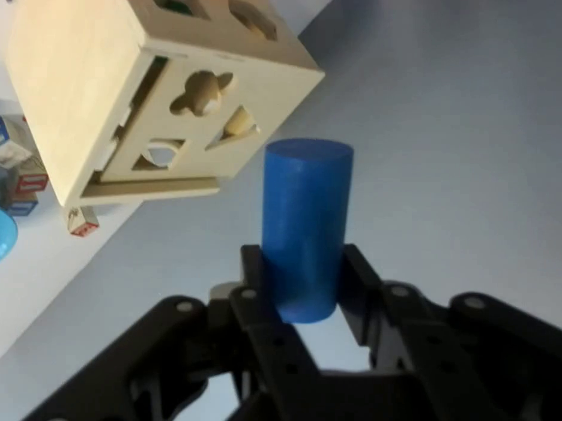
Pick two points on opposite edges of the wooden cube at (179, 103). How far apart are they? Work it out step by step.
Physical size ≈ 20.1 cm
Edges: (21, 103), (299, 103)
Size in the image = 299 − 21 = 278 px
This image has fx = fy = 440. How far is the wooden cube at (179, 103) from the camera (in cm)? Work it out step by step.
Distance from the camera = focal length × physical size / size in the image = 440 × 20.1 / 278 = 31.8 cm
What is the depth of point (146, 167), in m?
0.325
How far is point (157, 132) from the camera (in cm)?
28.7
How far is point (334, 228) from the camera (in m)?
0.146
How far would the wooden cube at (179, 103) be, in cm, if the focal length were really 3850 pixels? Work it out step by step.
Distance from the camera = focal length × physical size / size in the image = 3850 × 20.1 / 278 = 278.4 cm
